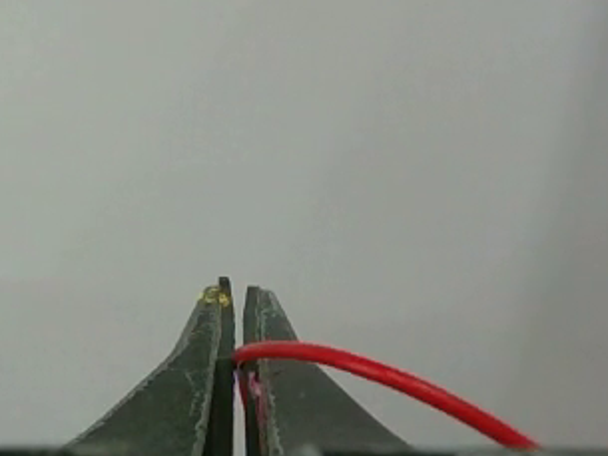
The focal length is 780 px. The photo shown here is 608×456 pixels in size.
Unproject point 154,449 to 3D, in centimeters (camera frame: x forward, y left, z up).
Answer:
(7.6, 1.5, -2.2)

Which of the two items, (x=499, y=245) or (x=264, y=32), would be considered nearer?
(x=264, y=32)

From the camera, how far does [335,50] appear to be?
24.44 inches

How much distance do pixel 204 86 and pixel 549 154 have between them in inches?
11.26

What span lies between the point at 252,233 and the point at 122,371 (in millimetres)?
185

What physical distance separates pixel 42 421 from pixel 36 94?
317mm

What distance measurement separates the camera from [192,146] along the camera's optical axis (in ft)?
2.131

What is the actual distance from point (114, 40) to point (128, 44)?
12 millimetres

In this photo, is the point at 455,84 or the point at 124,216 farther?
the point at 124,216

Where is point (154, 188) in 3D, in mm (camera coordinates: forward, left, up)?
(662, 129, 35)

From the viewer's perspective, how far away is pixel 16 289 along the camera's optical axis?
69.8 cm

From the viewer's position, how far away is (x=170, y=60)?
2.058 ft

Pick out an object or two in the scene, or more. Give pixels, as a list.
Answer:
- thin red wire [385,367]

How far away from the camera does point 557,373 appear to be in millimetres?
708

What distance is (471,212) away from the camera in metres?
0.661

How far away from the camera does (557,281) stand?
0.679 meters

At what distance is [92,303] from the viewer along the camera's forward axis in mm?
699

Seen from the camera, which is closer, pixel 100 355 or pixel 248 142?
pixel 248 142
